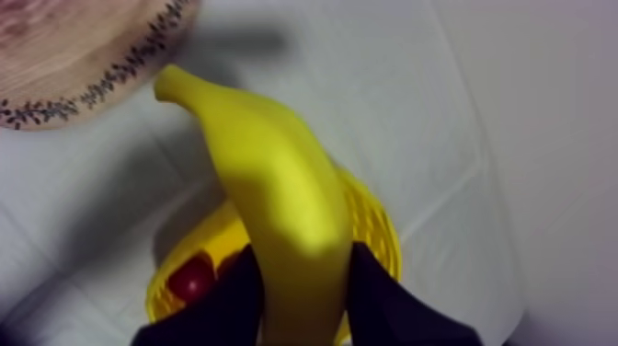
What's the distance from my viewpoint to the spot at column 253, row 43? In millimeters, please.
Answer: Roughly 329 millimetres.
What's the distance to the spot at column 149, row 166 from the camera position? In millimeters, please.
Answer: Roughly 309 millimetres.
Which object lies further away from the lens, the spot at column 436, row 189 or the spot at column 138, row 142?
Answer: The spot at column 436, row 189.
